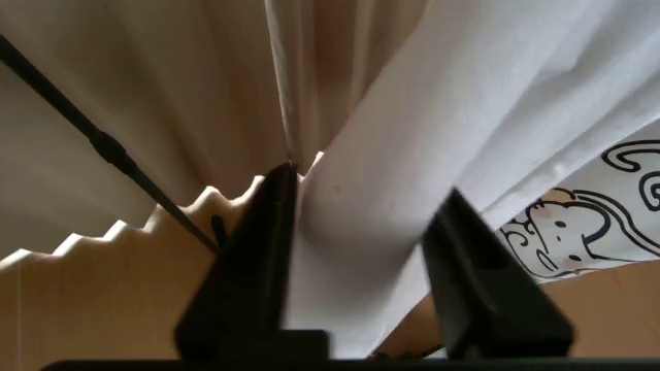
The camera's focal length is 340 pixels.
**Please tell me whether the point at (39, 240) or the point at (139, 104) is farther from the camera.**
point at (39, 240)

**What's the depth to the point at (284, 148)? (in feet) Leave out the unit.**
4.1

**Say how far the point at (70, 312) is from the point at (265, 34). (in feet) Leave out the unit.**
4.0

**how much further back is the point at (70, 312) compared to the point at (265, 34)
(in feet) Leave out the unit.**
1.4

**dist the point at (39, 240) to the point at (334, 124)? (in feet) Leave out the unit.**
3.8

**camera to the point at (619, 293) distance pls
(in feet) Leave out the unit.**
4.1

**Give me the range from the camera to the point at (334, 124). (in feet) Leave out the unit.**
4.1

